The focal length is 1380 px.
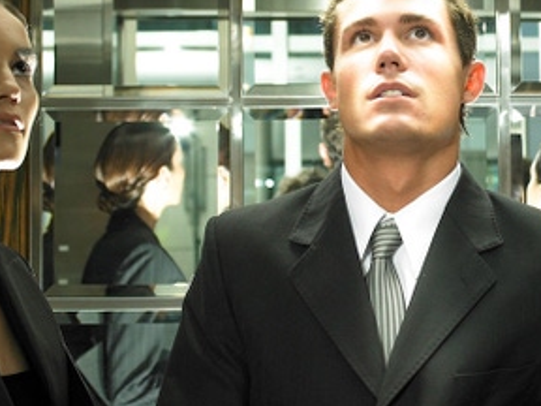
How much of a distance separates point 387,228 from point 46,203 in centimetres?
212

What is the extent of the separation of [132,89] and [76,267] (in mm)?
545

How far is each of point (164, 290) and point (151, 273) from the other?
0.06m

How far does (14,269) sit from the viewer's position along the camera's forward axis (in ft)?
7.63

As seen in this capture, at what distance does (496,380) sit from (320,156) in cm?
212

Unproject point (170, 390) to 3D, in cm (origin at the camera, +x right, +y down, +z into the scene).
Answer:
(-15, 28, 210)

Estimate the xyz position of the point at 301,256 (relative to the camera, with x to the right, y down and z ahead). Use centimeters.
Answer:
(5, 8, 209)

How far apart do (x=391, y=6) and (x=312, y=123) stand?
6.47 ft

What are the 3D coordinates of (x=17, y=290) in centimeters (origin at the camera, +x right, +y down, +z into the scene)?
(-41, 14, 227)

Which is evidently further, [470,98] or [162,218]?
[162,218]

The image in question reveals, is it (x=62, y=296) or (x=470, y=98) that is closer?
(x=470, y=98)

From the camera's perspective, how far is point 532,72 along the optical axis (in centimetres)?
402

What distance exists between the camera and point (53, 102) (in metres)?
4.08

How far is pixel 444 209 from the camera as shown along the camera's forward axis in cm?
211

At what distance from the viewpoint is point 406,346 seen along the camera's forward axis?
77.3 inches

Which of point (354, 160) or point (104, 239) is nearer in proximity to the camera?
point (354, 160)

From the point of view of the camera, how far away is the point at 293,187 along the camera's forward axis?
398cm

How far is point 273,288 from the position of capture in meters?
2.08

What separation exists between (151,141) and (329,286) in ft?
6.86

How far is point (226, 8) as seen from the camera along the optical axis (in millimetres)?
4081

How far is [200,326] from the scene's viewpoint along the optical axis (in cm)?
212
